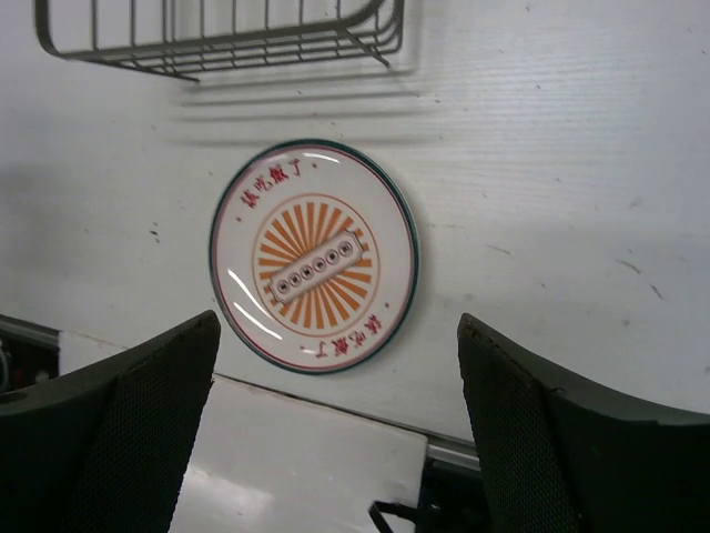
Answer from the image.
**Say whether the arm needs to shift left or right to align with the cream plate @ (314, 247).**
left

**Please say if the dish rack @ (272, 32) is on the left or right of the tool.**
left

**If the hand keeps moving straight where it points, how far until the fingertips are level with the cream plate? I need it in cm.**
around 15.2 cm

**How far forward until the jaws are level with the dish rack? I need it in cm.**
around 19.0 cm

